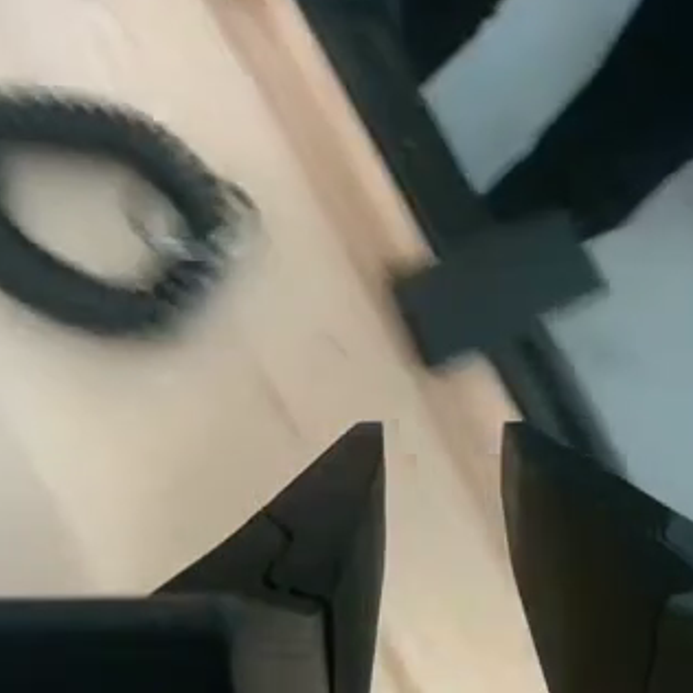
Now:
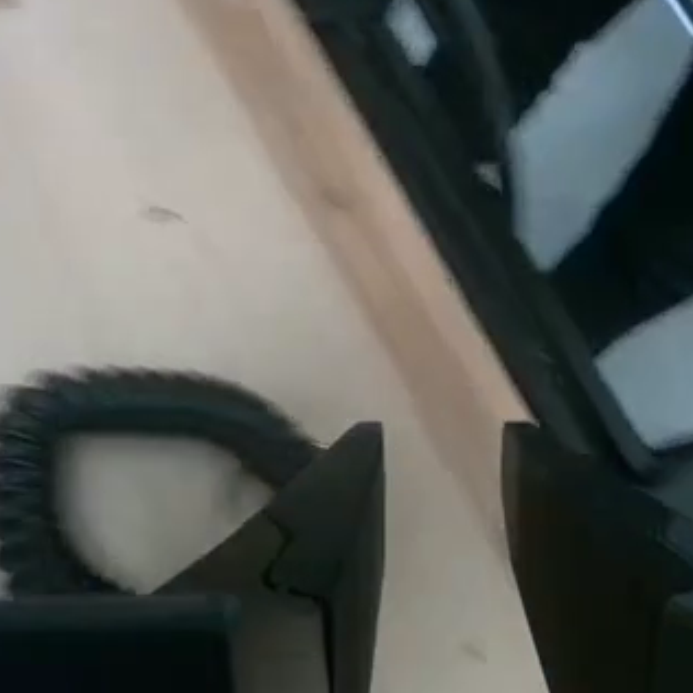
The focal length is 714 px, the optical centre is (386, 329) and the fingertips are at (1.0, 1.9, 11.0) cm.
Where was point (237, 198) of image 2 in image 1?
out of view
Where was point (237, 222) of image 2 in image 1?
out of view
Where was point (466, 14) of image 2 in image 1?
out of view
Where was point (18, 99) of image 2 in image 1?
out of view
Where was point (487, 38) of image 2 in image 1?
out of view
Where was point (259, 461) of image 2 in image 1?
[166, 180]
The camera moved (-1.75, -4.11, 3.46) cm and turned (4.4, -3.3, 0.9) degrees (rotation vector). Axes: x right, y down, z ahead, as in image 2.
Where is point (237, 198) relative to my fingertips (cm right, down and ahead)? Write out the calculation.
Match in image 1: out of view, so can't triangulate
Depth ≈ 13.5 cm
Right of the camera = (x - centre x) · depth / focal length = (237 - 386) · 13.5 / 714 = -2.8 cm
Down from the camera = (y - centre y) · depth / focal length = (198 - 329) · 13.5 / 714 = -2.5 cm
From the fingertips = (right, down, depth) - fingertips = (-2.8, -2.5, 13.5) - (1.0, 1.9, 11.0) = (-3.8, -4.4, 2.5) cm
If I closed now, would that point be between the fingertips? no
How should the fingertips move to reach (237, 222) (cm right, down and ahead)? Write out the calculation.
Match in image 1: out of view, so can't triangulate
Depth ≈ 13.4 cm
Right of the camera = (x - centre x) · depth / focal length = (237 - 386) · 13.4 / 714 = -2.8 cm
Down from the camera = (y - centre y) · depth / focal length = (222 - 329) · 13.4 / 714 = -2.0 cm
From the fingertips = (right, down, depth) - fingertips = (-2.8, -2.0, 13.4) - (1.0, 1.9, 11.0) = (-3.8, -3.9, 2.4) cm
If I closed now, would that point be between the fingertips? no
